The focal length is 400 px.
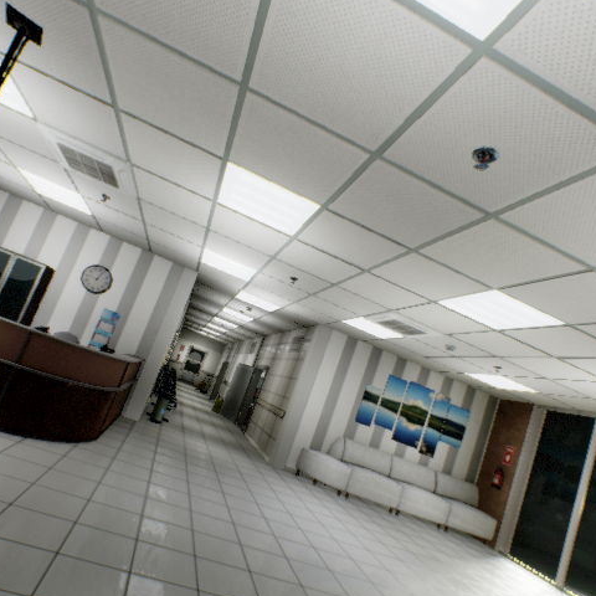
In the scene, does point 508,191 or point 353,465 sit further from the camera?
point 353,465

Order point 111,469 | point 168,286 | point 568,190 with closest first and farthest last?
1. point 568,190
2. point 111,469
3. point 168,286

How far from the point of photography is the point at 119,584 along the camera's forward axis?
2.33 meters

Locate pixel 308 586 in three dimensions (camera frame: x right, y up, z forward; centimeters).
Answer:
(9, -258, 335)

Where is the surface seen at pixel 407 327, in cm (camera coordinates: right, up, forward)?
(175, -51, 660)

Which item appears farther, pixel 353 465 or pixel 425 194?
pixel 353 465

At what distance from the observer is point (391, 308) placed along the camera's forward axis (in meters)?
6.15

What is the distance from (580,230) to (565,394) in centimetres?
574

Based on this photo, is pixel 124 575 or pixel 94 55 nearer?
pixel 124 575

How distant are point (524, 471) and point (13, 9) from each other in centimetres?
1085

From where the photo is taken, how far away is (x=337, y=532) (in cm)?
532

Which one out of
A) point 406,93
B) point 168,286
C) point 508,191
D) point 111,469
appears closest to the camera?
point 406,93

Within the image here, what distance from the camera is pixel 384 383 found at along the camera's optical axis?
9.31 meters

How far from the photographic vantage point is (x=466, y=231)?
3.48 m

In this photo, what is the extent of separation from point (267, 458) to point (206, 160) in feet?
22.7

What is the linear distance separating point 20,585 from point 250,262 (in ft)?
16.3

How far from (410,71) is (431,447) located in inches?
354

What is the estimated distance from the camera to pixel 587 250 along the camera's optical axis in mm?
3182

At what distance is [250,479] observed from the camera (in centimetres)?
635

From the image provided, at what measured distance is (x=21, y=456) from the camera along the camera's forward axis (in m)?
3.69

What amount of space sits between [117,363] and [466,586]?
5517 mm

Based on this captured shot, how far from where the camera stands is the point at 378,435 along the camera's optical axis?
9090 millimetres

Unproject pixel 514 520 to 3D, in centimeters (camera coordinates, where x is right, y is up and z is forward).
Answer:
(461, -482, 856)
